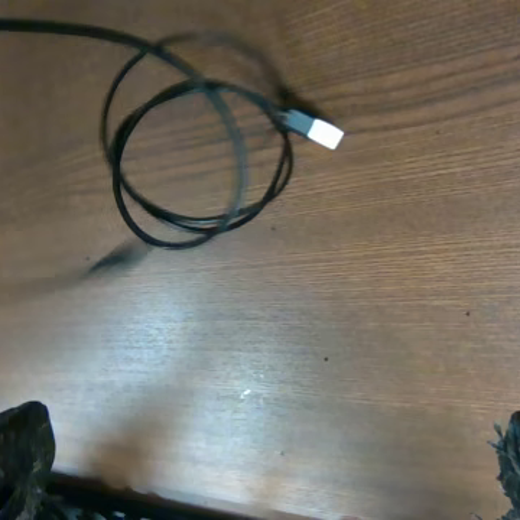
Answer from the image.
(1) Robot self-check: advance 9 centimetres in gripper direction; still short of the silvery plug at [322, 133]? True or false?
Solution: True.
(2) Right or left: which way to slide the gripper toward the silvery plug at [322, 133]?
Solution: right
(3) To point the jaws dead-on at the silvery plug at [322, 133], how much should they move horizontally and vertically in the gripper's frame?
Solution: Right: 2.2 centimetres, then up: 2.5 centimetres.
